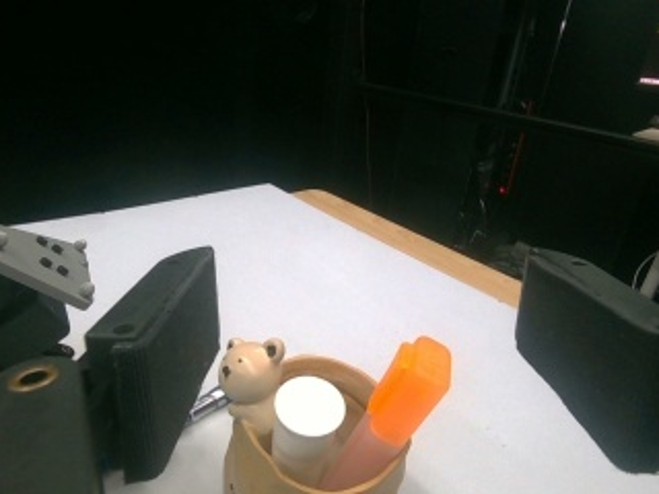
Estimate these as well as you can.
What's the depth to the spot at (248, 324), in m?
Its depth is about 0.371 meters.

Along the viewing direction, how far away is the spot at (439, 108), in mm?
It's 1248 millimeters away.

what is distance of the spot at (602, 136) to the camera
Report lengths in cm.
Depth: 99.1 centimeters.

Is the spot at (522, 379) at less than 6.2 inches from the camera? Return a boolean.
False

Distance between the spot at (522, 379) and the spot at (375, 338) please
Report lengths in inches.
I get 4.5 inches.

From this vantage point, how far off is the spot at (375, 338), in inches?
It's 14.6 inches away.

